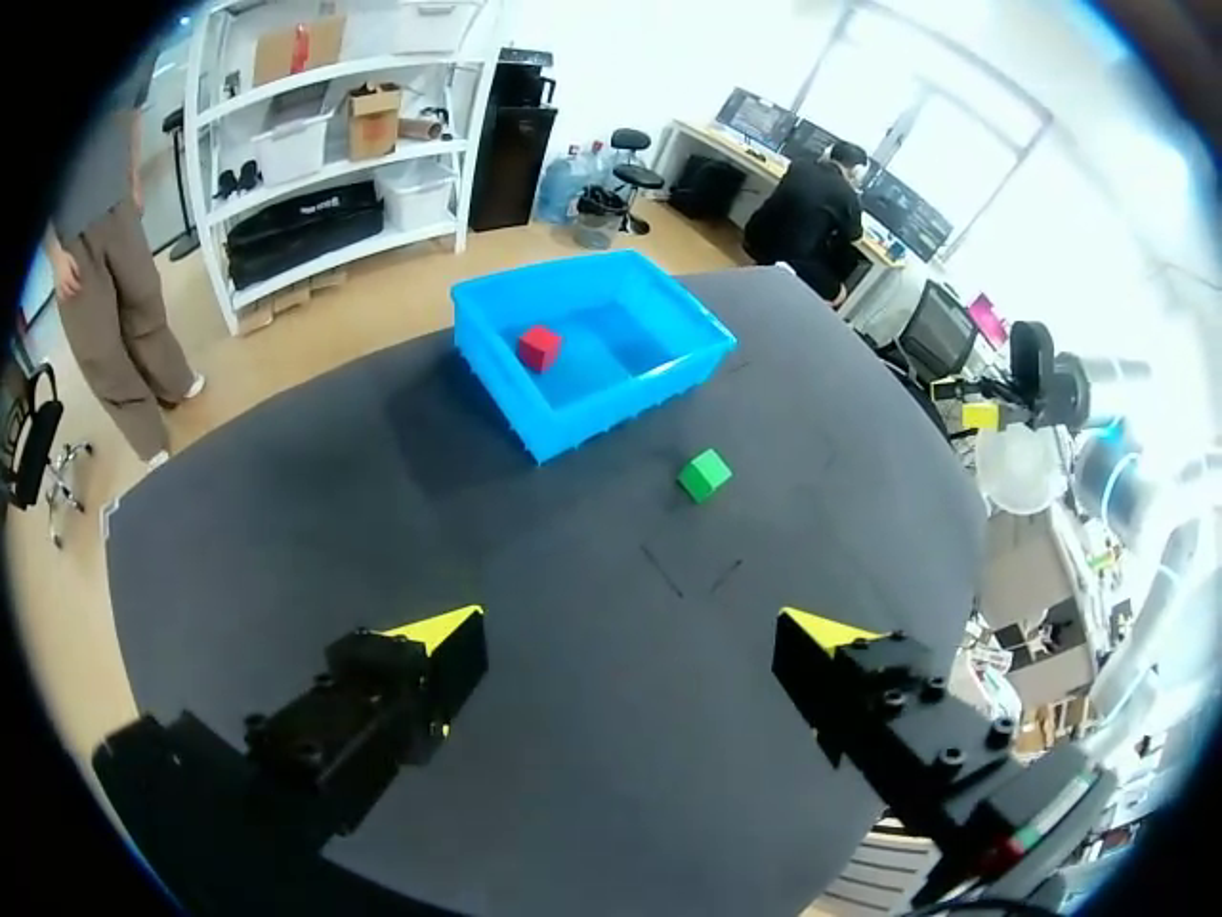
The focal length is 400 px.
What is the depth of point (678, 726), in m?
0.245
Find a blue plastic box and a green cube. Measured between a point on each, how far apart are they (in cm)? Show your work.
Blue plastic box: at (642, 342), depth ≈ 43.4 cm
Green cube: at (707, 472), depth ≈ 33.3 cm
Gap across the image ≈ 15.2 cm
Depth gap = 43.4 - 33.3 = 10.1 cm
Straight-line distance = √(gap across the image² + depth gap²) = √(15.2² + 10.1²) = 18.2 cm
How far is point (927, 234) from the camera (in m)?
1.663
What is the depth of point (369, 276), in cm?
128.5
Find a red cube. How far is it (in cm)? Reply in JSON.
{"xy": [541, 342], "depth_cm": 34.3}
